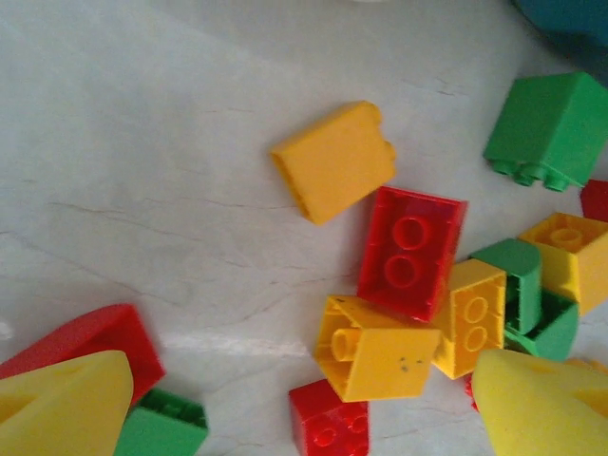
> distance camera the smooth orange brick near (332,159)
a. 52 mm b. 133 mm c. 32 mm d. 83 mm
b
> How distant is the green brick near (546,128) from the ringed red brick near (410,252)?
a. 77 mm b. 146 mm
a
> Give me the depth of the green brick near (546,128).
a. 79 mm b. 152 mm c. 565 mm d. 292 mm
b
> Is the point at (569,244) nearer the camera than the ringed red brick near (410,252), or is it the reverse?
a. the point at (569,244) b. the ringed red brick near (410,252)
b
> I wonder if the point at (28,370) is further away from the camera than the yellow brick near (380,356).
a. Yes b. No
b
